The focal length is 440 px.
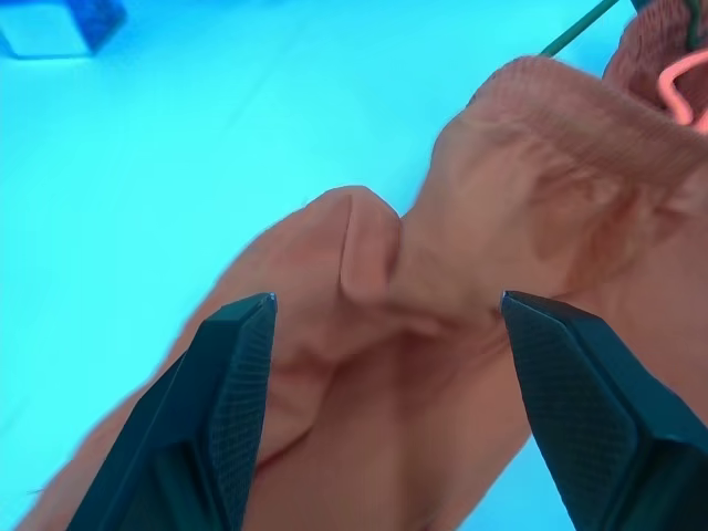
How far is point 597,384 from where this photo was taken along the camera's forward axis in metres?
0.07

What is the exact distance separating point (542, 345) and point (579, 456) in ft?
0.07

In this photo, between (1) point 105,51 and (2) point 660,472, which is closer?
(2) point 660,472

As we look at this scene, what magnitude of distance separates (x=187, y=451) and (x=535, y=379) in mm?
66

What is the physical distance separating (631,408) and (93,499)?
0.07 metres

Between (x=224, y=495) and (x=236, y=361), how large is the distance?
0.067ft

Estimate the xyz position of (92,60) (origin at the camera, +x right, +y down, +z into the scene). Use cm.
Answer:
(-29.3, -23.2, 47.8)

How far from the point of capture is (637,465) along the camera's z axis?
0.199ft

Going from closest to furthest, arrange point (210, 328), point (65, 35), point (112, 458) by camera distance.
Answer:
point (112, 458)
point (210, 328)
point (65, 35)

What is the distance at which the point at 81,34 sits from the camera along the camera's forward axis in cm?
46.6

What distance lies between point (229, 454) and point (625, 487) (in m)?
0.06

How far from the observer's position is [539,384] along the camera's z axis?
8.6 cm

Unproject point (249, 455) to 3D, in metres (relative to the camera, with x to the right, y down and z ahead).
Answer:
(-0.019, 0.033, 0.077)

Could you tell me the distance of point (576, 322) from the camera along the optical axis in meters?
0.08

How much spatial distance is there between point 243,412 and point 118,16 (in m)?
0.63

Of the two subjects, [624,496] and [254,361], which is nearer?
[624,496]

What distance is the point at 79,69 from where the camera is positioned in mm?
464

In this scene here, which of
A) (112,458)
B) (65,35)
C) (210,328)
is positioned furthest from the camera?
(65,35)

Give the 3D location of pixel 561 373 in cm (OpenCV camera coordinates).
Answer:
(3.6, 1.9, 7.7)

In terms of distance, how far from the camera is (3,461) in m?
0.18

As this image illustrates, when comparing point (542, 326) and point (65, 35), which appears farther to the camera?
point (65, 35)

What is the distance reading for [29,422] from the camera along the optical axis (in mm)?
194

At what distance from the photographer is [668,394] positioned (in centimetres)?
6.3
